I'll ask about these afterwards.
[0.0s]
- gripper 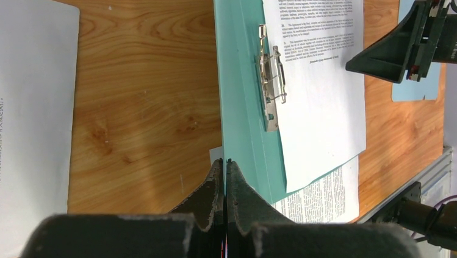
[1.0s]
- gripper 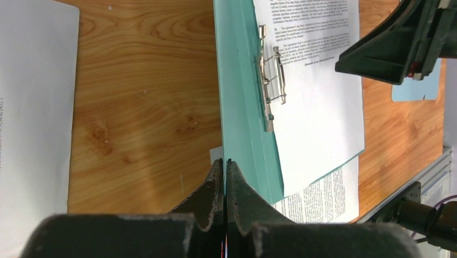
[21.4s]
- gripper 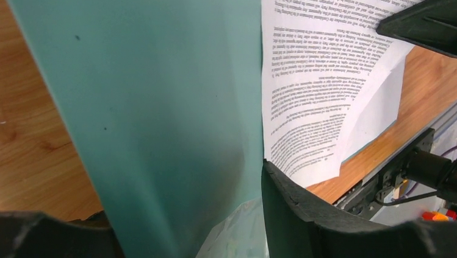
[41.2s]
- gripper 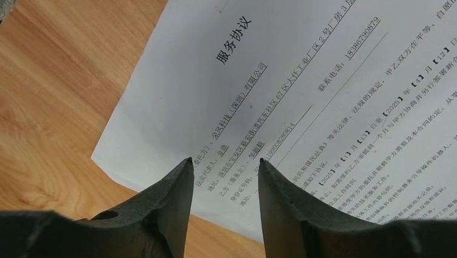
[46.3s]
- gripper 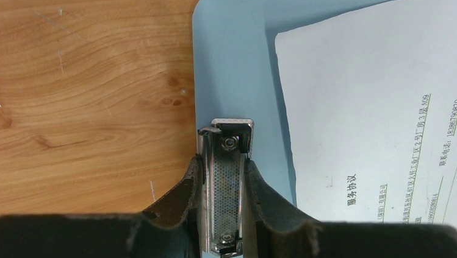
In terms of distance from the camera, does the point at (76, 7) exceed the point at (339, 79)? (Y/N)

N

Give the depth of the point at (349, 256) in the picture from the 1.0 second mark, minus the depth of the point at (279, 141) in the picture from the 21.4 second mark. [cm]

-24.7 cm

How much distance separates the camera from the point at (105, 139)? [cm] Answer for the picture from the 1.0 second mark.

24.2 cm

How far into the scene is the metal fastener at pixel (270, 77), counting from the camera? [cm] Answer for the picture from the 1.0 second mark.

33.4 cm

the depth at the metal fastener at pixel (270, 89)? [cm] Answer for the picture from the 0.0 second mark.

33.0 cm

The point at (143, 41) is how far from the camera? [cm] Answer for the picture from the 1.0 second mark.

25.1 cm

